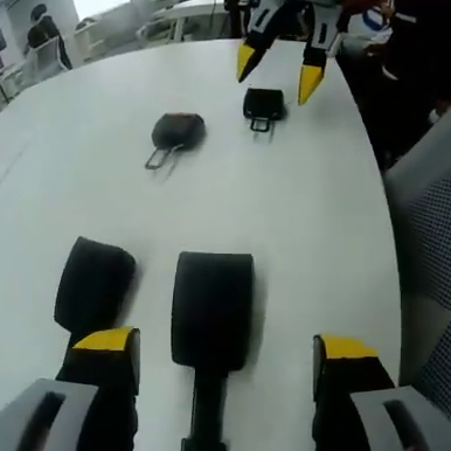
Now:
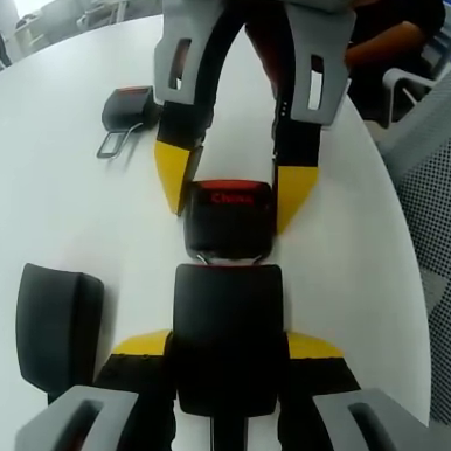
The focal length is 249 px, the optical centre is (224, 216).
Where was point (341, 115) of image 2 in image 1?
[357, 149]
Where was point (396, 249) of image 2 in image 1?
[383, 270]
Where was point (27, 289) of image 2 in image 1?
[76, 254]
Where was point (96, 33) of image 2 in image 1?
[152, 52]
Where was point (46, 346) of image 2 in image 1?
[81, 297]
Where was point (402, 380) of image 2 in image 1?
hidden
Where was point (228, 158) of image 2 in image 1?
[249, 179]
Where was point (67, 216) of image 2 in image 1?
[115, 209]
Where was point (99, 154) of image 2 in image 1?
[147, 166]
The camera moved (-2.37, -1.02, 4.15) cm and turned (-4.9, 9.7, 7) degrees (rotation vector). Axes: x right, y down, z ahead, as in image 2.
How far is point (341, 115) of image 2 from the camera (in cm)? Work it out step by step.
Match in image 1: (357, 149)
Lens distortion: too large to triangulate
Depth ≈ 22.1 cm
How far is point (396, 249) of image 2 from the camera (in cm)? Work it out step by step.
Match in image 1: (383, 270)
Lens distortion: too large to triangulate
Depth ≈ 14.8 cm
